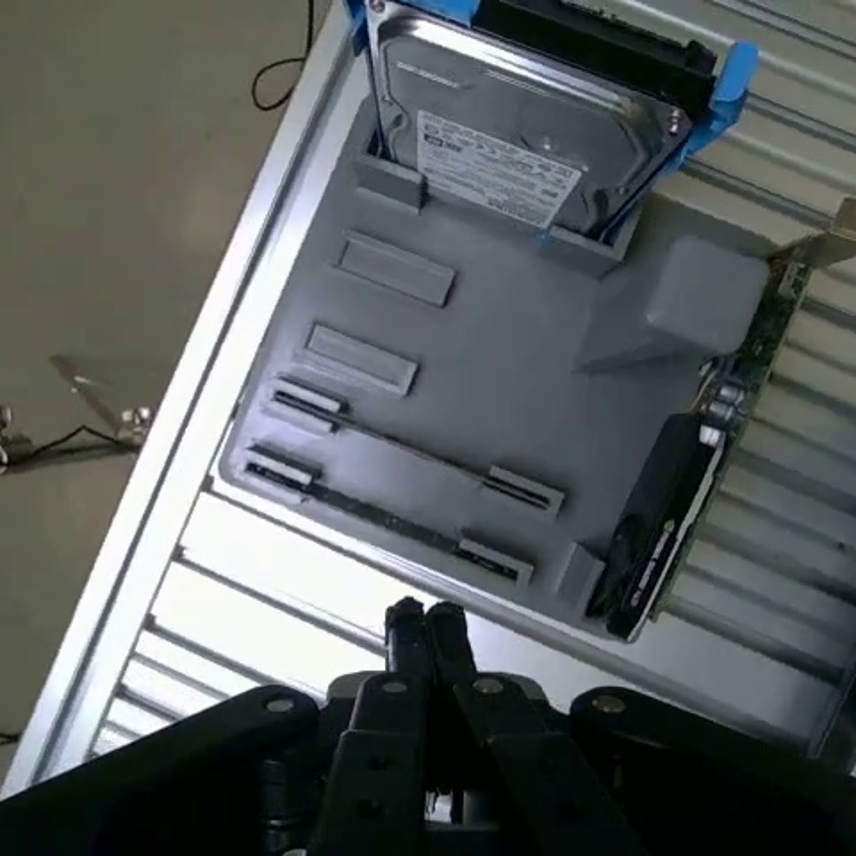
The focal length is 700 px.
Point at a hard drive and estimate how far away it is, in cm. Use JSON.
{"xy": [543, 115], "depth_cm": 21.2}
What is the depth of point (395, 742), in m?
0.09
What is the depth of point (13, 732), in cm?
129.6
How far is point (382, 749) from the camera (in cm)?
8.8
